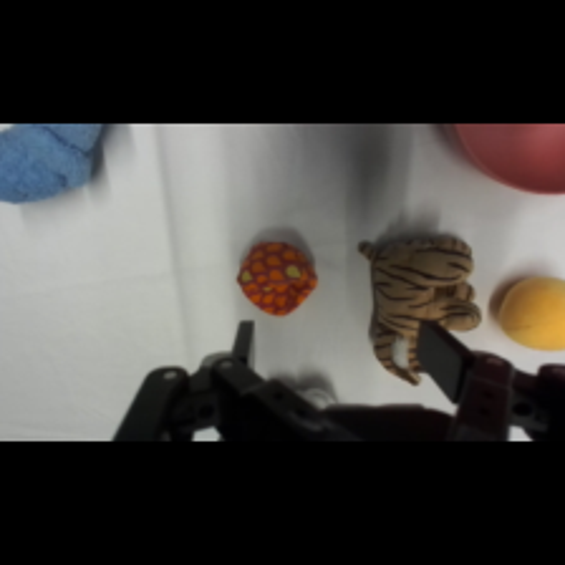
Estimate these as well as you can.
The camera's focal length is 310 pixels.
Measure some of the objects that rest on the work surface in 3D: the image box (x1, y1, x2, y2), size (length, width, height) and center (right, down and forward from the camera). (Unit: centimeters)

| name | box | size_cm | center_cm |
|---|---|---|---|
| tiger plush toy | [358, 237, 482, 386] | [12.2, 9.7, 7.5] | [12.9, 2.1, 27.5] |
| orange patterned ball | [237, 242, 318, 315] | [6.8, 6.1, 4.8] | [-0.2, -0.8, 29.0] |

